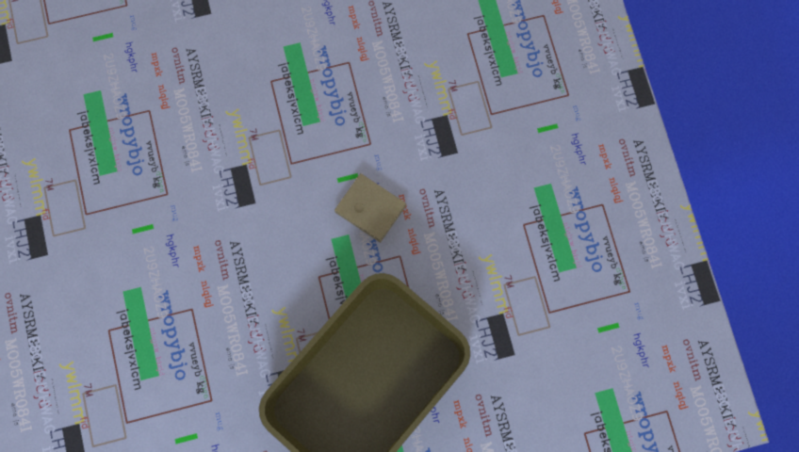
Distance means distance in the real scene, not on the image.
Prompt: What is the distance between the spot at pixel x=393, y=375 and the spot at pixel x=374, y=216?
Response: ~18.6 centimeters

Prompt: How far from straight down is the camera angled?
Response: ~12°

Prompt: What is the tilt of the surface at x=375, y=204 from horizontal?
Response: ~0°

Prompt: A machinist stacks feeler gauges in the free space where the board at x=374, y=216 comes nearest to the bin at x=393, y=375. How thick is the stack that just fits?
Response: ~4.9 centimeters

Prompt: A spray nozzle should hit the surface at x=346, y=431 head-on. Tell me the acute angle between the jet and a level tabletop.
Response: ~90°

